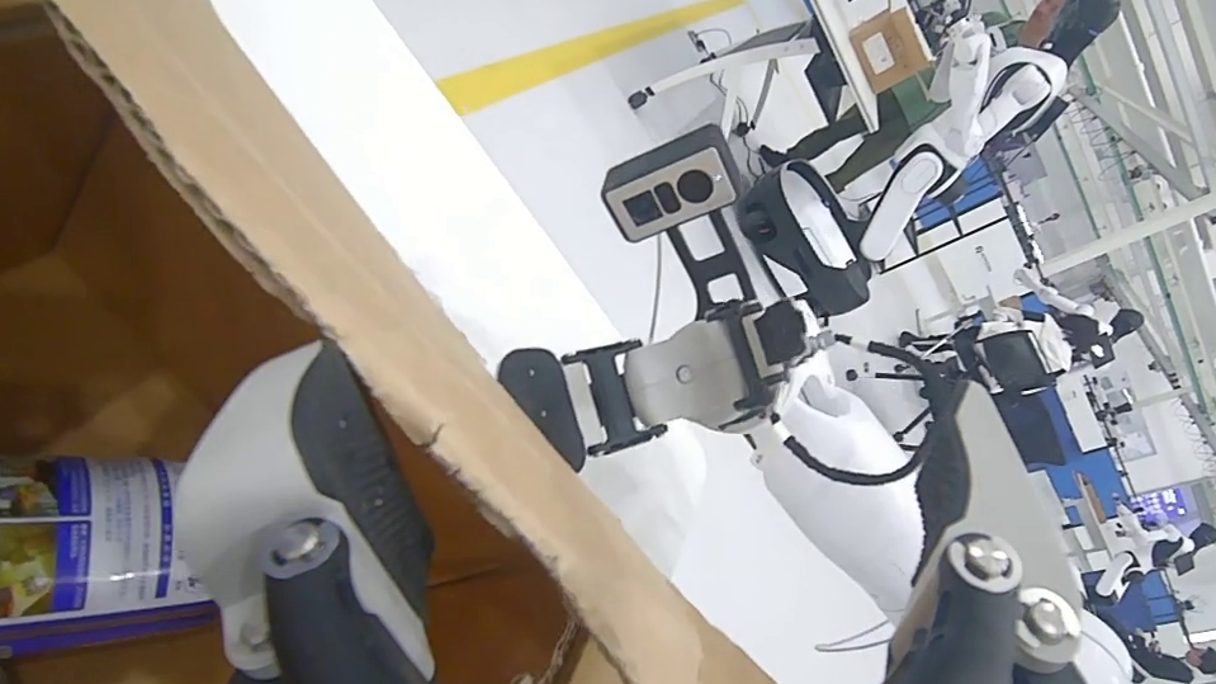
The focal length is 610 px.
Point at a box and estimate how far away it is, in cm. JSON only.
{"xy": [892, 48], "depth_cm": 214.8}
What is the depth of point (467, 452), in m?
0.111
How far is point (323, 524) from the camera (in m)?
0.080
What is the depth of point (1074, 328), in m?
4.075
